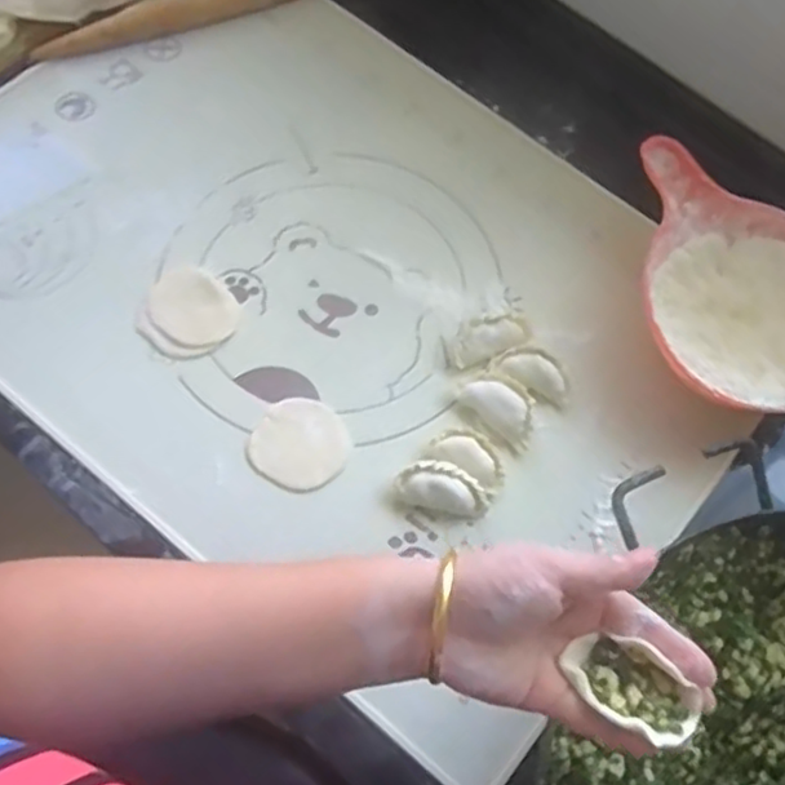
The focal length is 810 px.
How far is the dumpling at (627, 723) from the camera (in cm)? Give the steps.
Edges: (571, 640), (692, 737)
Physical size ≈ 7.1 cm
Size in the image = √((692 - 571)² + (737 - 640)²) = 155 px
Distance from the camera = focal length × physical size / size in the image = 810 × 7.1 / 155 = 37.1 cm
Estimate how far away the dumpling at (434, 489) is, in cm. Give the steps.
Edges: (399, 473), (487, 508)
Physical size ≈ 6.5 cm
Size in the image = √((487 - 399)² + (508 - 473)²) = 95 px
Distance from the camera = focal length × physical size / size in the image = 810 × 6.5 / 95 = 55.4 cm
